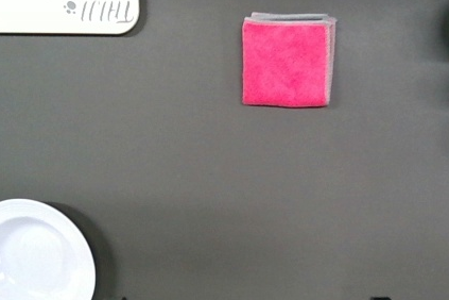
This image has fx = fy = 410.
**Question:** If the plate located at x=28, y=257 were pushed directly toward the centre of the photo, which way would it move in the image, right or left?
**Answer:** right

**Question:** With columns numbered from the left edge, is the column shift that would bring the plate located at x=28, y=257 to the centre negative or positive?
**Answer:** positive

